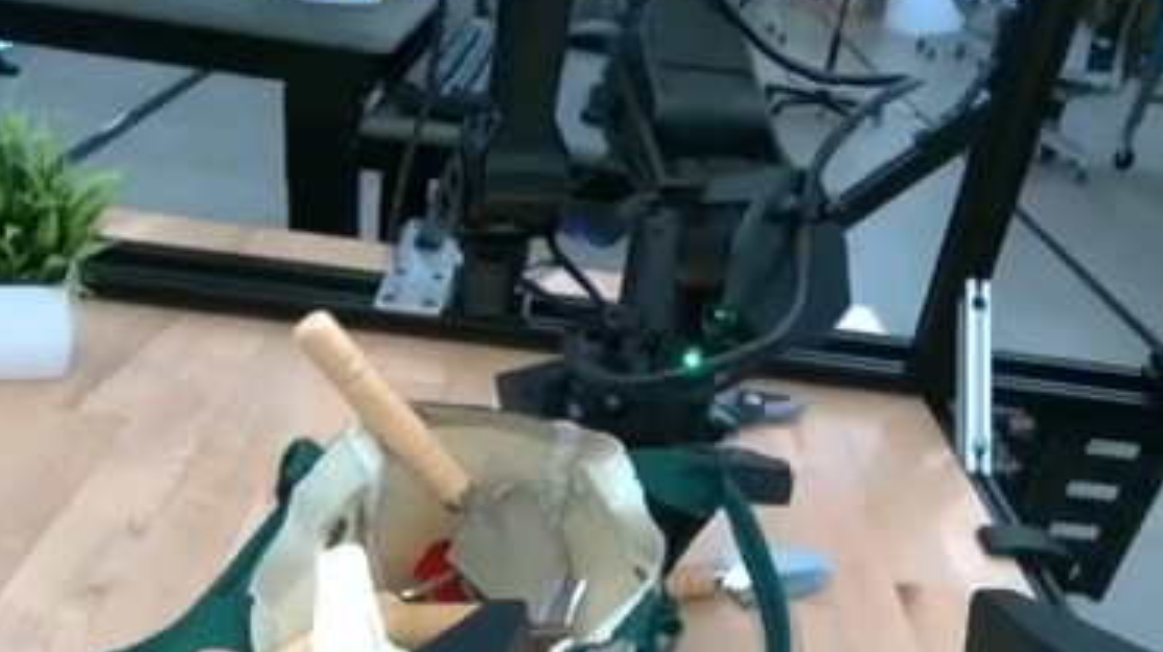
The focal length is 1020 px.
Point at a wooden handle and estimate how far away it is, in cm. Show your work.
Location: (384, 412)
Opposite edges: (304, 319), (463, 504)
Span in the image = sqrt((463 - 304)^2 + (504 - 319)^2) = 244 px
Actual span: about 9.5 cm
Distance = focal length * actual span / span in the image = 1020 * 9.5 / 244 = 39.7 cm
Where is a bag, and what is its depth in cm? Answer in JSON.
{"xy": [349, 490], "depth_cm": 37.8}
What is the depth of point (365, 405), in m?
0.392
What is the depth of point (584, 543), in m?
0.400
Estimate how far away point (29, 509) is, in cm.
54.4
